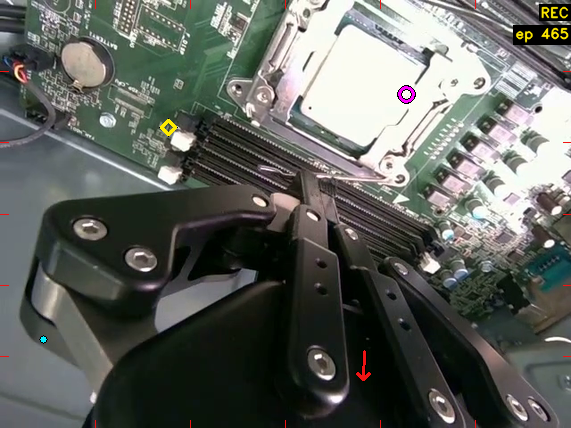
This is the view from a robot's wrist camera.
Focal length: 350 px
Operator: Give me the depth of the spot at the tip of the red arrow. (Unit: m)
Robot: 0.073 m
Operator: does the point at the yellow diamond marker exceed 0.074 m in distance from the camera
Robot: yes
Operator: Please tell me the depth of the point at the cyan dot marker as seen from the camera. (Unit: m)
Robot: 0.078 m
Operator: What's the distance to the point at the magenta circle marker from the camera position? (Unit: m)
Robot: 0.155 m
